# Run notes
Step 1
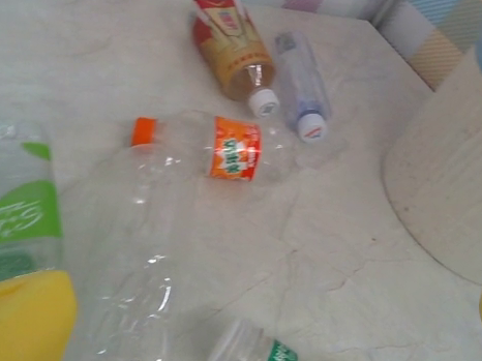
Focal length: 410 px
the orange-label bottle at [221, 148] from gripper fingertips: 26.9 cm
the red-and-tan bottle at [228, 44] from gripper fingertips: 39.7 cm
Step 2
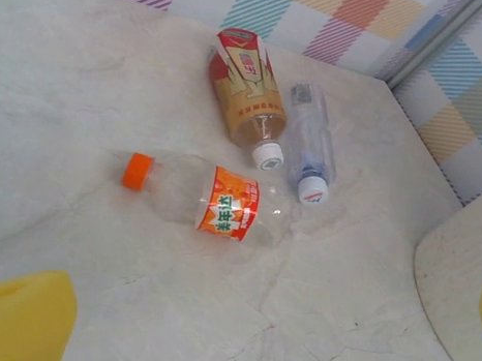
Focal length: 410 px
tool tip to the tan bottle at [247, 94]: 35.8 cm
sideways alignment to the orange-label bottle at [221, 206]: left: 4.4 cm
